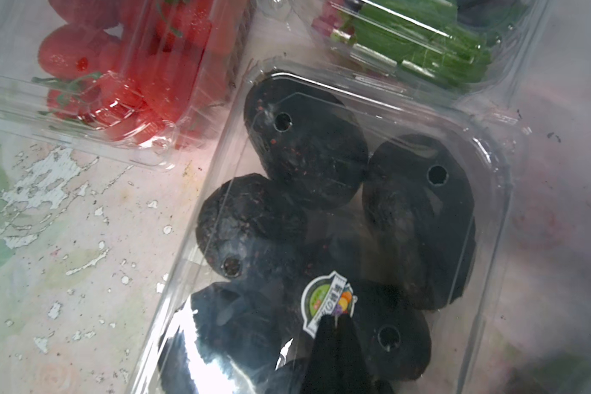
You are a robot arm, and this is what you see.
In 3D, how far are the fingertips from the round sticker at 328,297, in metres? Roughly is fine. Estimated at 0.03 m.
